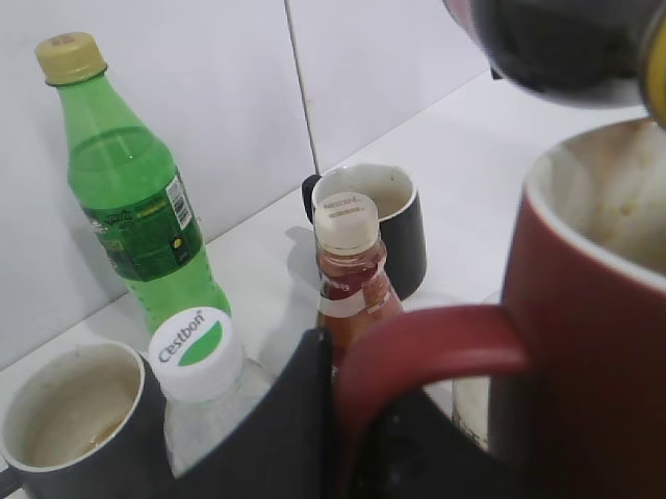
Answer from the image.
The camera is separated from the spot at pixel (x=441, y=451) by 7 cm.
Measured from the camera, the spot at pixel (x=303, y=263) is 47 cm away.
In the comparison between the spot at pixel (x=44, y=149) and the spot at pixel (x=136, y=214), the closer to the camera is the spot at pixel (x=136, y=214).
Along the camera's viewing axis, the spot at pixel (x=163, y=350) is 19 cm out.
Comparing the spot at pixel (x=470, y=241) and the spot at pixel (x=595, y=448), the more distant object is the spot at pixel (x=470, y=241).
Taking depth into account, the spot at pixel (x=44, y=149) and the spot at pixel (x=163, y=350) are 25 cm apart.
